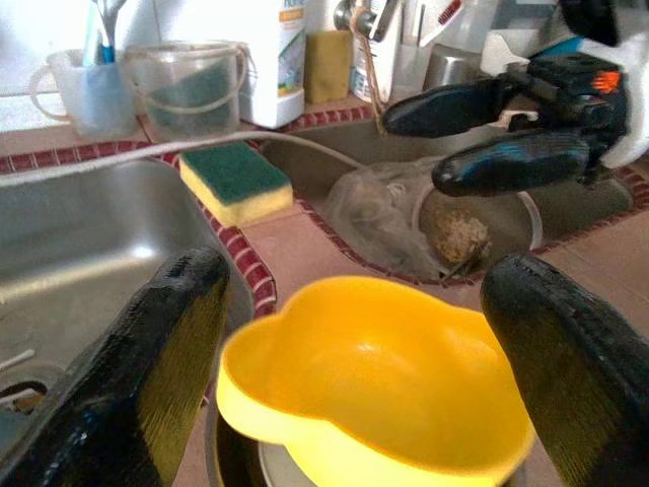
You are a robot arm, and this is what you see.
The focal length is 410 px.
Is it point (307, 158) or the bowl at (372, 384) that's farther from the camera?
Given point (307, 158) and the bowl at (372, 384), the farther one from the lens is point (307, 158).
Do you think point (15, 81) or point (303, 354) is closer to the camera?
Between point (15, 81) and point (303, 354), the one closer to the camera is point (303, 354).
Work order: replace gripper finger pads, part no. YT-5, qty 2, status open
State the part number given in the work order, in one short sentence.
The part number is YT-5.
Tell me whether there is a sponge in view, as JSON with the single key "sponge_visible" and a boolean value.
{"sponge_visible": true}
Could you check which is nearer to the camera, point (223, 432) or point (266, 235)?
The nearer to the camera, of point (223, 432) and point (266, 235), is point (223, 432).
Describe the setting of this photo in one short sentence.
It is a tiled kitchen counter with metal sinks.
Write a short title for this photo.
Robot grippers at work
Point (616, 248) is it farther from camera than point (527, 248)?
no
